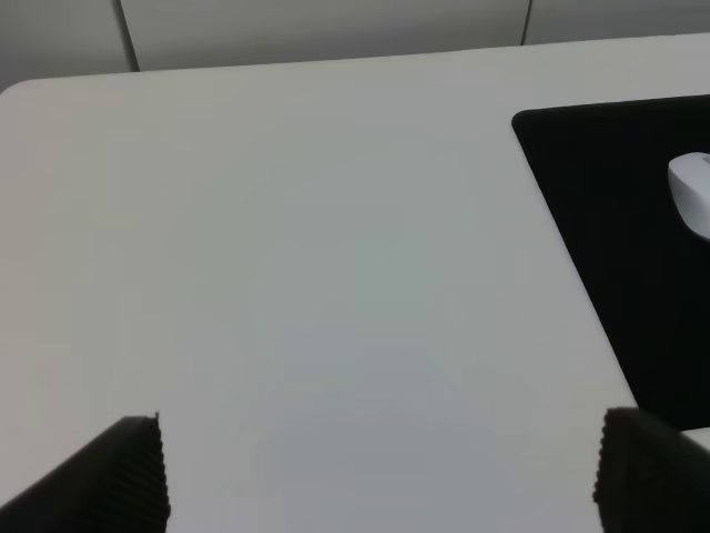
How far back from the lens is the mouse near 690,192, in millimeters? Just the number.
477
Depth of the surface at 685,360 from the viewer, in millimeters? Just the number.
406
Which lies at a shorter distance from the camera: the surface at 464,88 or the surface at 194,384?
surface at 194,384
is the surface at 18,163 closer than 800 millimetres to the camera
yes
